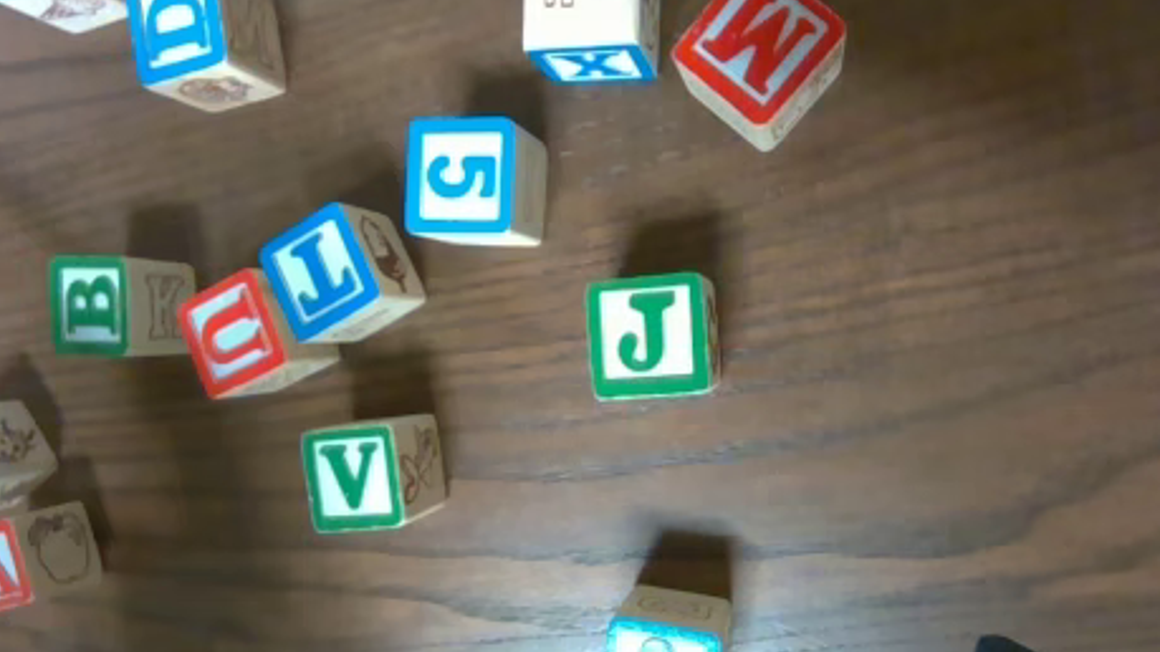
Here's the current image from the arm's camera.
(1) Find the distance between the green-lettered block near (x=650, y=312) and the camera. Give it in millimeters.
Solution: Around 205 mm
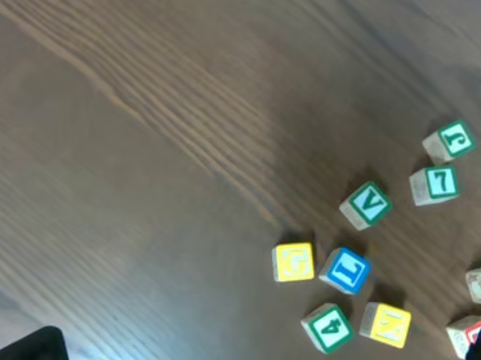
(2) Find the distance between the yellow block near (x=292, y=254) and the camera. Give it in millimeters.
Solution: Around 353 mm
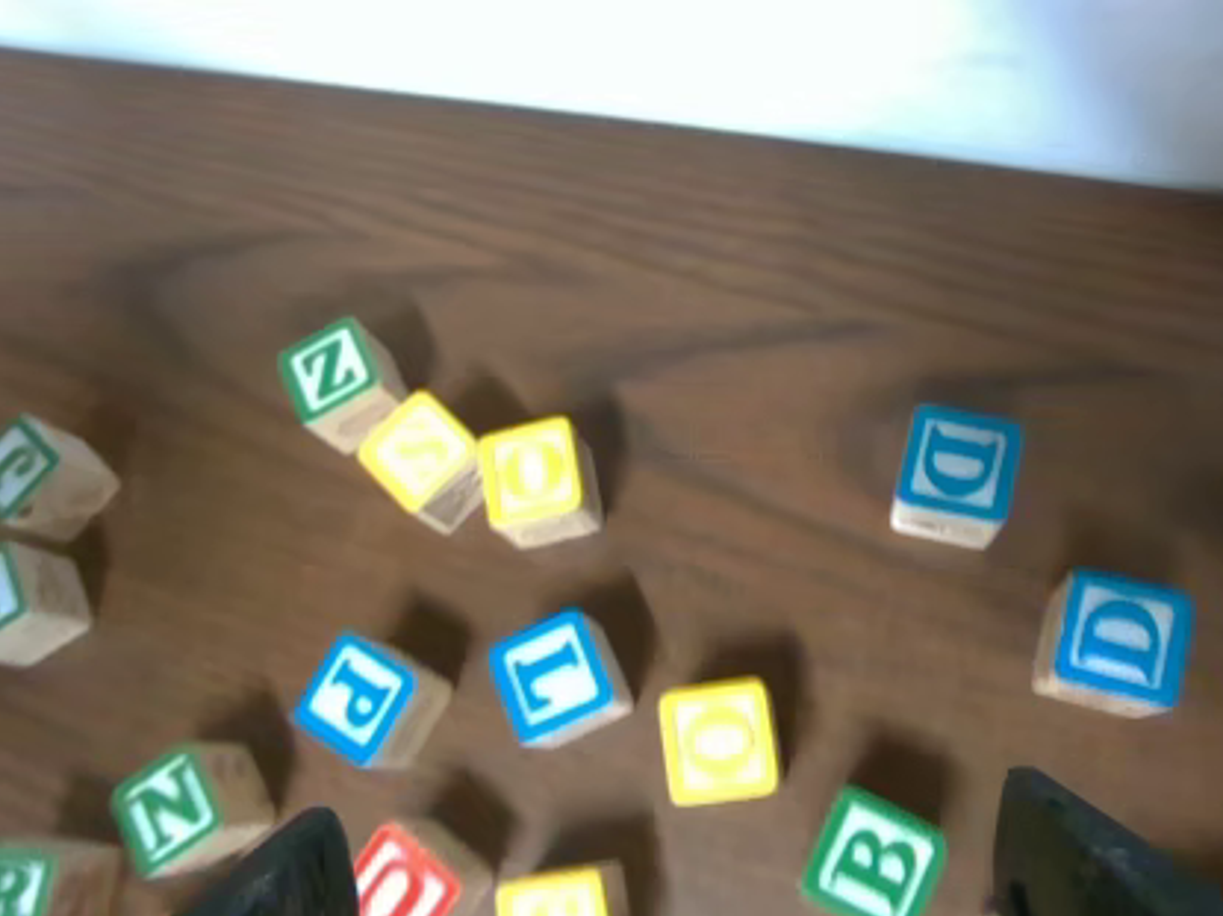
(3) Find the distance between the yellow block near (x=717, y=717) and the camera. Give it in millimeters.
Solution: Around 262 mm
